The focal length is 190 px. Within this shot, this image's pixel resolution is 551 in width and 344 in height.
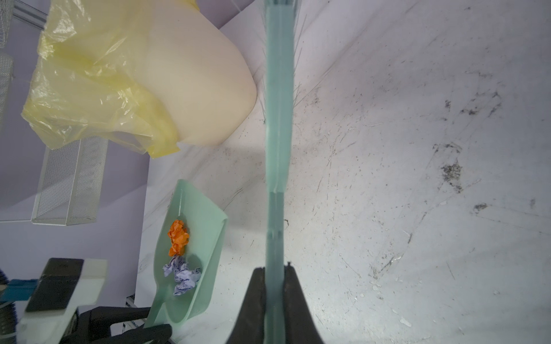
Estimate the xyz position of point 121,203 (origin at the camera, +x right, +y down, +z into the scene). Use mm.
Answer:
(-488, 111, 626)

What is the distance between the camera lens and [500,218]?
17.2 cm

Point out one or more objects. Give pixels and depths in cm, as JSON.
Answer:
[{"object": "brush", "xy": [278, 119], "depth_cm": 7.3}]

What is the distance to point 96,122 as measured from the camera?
0.24 meters

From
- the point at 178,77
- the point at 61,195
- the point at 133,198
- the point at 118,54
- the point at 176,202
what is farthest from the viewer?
the point at 133,198

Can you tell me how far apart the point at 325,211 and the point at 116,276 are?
71.9cm

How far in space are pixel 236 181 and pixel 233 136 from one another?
0.09 meters

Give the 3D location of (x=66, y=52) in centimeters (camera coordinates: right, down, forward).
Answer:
(-19.7, -10.2, 18.5)

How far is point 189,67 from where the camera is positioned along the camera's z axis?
262 mm

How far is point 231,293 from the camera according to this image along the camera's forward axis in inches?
13.90

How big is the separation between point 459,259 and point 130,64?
390 mm

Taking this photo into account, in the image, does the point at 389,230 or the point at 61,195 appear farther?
the point at 61,195

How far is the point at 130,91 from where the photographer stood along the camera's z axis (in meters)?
0.24

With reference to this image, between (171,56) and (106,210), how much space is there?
588 millimetres

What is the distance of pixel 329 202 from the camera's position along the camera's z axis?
0.874 ft

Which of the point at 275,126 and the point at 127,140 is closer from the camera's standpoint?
the point at 275,126

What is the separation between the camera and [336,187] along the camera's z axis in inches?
10.42

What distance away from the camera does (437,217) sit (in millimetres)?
198
